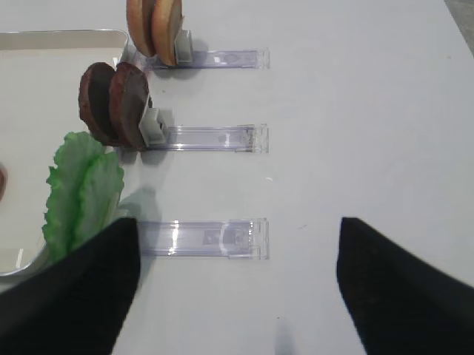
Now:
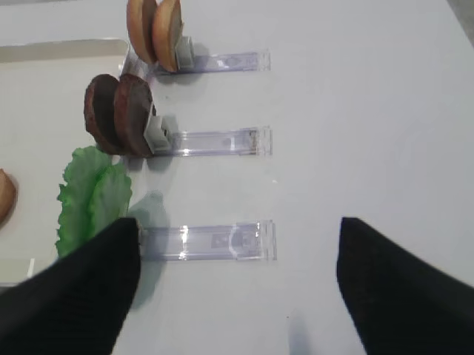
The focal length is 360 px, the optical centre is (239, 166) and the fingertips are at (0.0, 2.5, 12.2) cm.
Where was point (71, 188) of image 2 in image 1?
[61, 171]
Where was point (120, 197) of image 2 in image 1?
[111, 186]
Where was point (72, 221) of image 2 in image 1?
[60, 206]
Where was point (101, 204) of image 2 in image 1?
[91, 191]
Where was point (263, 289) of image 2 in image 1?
[254, 288]
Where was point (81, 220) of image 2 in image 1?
[70, 205]
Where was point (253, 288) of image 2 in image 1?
[244, 286]
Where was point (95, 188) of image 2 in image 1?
[86, 174]
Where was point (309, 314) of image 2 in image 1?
[300, 316]
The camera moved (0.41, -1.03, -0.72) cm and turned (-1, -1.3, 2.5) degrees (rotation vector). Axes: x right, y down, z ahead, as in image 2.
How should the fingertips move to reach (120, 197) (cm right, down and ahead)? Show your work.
Same point in image 1: (111, 186)
Lens distortion: small, but the parallax is too slight for a reliable depth
Estimated depth ≈ 32.9 cm
Right of the camera = (x - centre x) · depth / focal length = (120 - 239) · 32.9 / 360 = -10.9 cm
Down from the camera = (y - centre y) · depth / focal length = (197 - 166) · 32.9 / 360 = 2.8 cm
From the fingertips = (right, down, depth) - fingertips = (-10.9, 2.8, 32.9) - (0.0, 2.5, 12.2) = (-10.9, 0.3, 20.7) cm
Between the fingers? no
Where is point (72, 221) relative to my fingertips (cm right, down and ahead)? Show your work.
Same point in image 1: (60, 206)
Lens distortion: small
Corrected for the turn = (60, 206) rotated by (1, 1.3, -2.5) degrees = (72, 207)
Shift in y = 207 - 221 = -14 px
Pixels from centre = 207 - 166 = 41 px
Depth = (focal length · move down - pixels from centre · move ahead) / shift = (360 · (-1.03) - 41 · (-0.72)) / (-14) = (-370.8 - (-29.52)) / (-14) = -341.28 / (-14) = 24.4 cm
Right of the camera = (x - centre x) · depth / focal length = (72 - 239) · 24.4 / 360 = -11.3 cm
Down from the camera = (y - centre y) · depth / focal length = (221 - 166) · 24.4 / 360 = 3.7 cm
From the fingertips = (right, down, depth) - fingertips = (-11.3, 3.7, 24.4) - (0.0, 2.5, 12.2) = (-11.3, 1.2, 12.2) cm
Between the fingers? no
